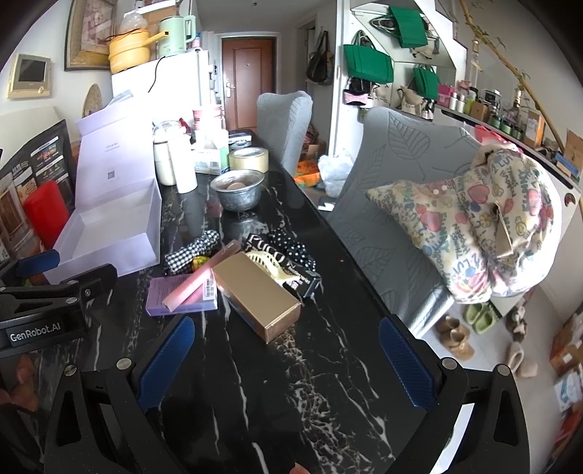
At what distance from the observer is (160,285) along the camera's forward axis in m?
0.248

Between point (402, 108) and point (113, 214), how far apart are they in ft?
7.951

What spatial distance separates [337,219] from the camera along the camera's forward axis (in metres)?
0.574

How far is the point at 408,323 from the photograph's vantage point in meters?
0.360

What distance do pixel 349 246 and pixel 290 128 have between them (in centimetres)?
37.3

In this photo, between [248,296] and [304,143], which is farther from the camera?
[304,143]

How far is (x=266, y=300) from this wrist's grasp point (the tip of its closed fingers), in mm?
88

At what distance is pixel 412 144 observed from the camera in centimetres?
39.2

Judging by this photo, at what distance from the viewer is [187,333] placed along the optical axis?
10.1cm

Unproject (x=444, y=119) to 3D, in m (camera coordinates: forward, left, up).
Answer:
(1.048, -1.069, 0.881)

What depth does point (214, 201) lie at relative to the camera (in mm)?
435

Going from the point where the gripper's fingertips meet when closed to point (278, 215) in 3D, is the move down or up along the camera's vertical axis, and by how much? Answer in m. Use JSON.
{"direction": "up", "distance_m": 0.096}

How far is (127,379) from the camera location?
0.054 m

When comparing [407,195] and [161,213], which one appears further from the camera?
[161,213]

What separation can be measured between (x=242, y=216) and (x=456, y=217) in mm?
350

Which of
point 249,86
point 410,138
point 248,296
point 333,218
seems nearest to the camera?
point 248,296

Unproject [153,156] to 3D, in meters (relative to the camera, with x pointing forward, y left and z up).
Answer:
(0.433, 0.315, 0.220)

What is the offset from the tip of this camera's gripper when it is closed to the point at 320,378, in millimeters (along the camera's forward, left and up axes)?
(59, -32, -87)

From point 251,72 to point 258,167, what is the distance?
362.9cm

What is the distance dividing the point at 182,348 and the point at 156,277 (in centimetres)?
20.1

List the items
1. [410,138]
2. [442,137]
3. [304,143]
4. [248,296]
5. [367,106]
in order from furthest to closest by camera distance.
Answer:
[304,143] > [367,106] > [410,138] > [442,137] > [248,296]

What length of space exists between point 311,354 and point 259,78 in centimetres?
407.5

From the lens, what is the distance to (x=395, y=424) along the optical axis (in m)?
0.143

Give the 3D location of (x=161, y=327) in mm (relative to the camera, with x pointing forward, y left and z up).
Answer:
(221, 145, -91)

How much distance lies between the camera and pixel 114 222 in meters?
0.376

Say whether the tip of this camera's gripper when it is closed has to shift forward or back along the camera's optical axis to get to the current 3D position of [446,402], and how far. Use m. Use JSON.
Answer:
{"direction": "back", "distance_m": 0.087}
